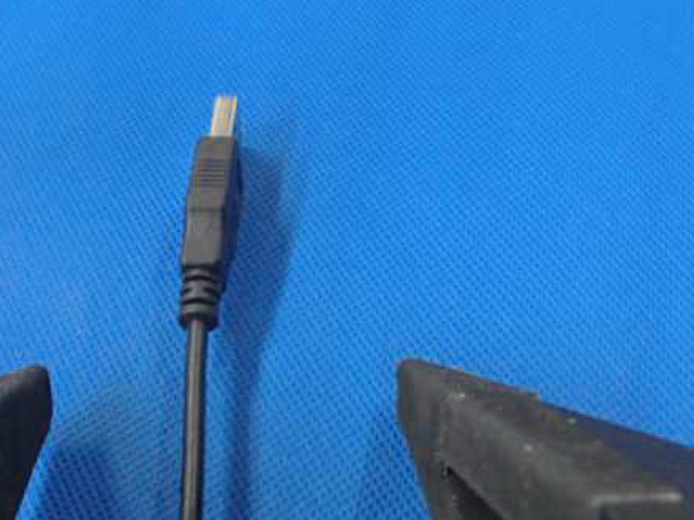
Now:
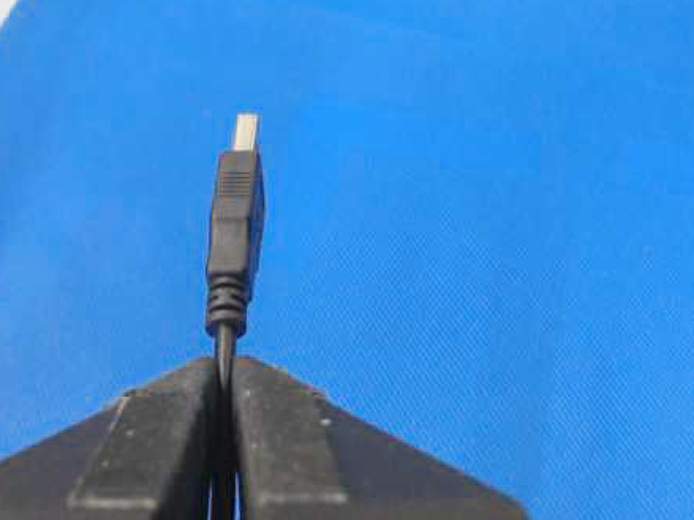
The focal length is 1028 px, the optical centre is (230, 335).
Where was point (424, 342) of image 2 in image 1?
[408, 93]
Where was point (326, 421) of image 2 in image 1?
on the gripper
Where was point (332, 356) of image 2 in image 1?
[287, 119]
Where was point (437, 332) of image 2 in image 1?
[424, 80]
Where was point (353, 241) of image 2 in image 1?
out of view
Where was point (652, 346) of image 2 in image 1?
out of view
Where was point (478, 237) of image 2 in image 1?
out of view
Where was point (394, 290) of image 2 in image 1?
[364, 35]
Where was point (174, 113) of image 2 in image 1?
out of view
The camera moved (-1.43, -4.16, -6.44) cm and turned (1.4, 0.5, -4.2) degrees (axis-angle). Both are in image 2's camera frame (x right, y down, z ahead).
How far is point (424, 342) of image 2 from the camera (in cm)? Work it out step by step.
Match in image 1: (408, 93)
Lens distortion: small
With the camera's turn undone = (408, 93) rotated by (-1.4, -0.5, 4.2) degrees = (414, 133)
Parallax in y = 133 - 342 = -209 px
Pixels from centre = 133 - 335 = -202 px
Depth = (focal length * move down - pixels from centre * move ahead) / parallax = (1028 * (-4.16) - (-202) * (-6.44)) / (-209) = (-4276.48 - 1300.88) / (-209) = -5577.36 / (-209) = 26.7 cm
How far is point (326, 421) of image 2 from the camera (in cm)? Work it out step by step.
Match in image 1: it moves with the camera, so can't triangulate
Depth: about 11.3 cm
